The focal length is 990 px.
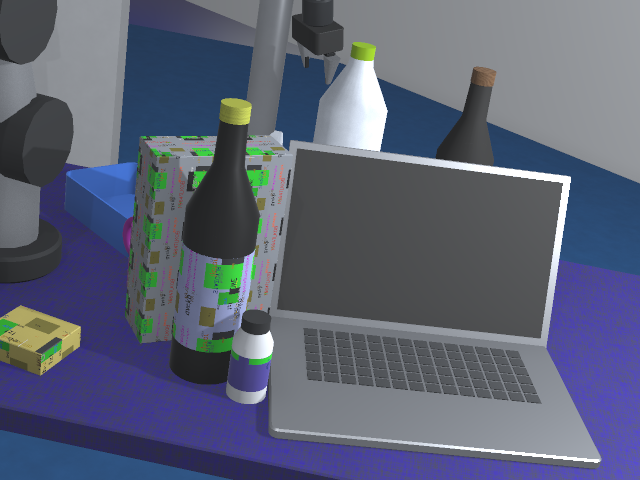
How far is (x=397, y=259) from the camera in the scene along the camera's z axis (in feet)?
3.916

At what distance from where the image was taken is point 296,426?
98.7 cm

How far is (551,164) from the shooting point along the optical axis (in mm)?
4501

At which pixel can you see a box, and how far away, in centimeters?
(36,339), 103.2 centimeters

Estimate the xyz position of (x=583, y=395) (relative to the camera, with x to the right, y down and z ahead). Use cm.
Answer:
(30.7, 18.1, 115.2)

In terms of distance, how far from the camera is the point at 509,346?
1208 millimetres

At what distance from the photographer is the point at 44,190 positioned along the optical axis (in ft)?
4.750

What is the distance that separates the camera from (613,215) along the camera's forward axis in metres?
4.010

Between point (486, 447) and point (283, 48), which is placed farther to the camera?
point (283, 48)

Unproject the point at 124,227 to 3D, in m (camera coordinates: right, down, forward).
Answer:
(-0.247, -0.016, 1.250)

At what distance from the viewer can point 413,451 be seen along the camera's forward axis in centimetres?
99.7

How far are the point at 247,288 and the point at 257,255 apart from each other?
9.6 centimetres

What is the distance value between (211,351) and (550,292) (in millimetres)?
441

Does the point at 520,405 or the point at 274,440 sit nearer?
the point at 274,440

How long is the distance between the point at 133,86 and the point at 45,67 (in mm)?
1169

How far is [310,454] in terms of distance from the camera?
38.14 inches

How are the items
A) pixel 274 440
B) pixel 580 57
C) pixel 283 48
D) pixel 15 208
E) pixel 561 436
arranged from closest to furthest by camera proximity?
pixel 274 440 → pixel 561 436 → pixel 15 208 → pixel 283 48 → pixel 580 57

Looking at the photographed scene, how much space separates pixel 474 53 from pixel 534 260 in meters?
3.901
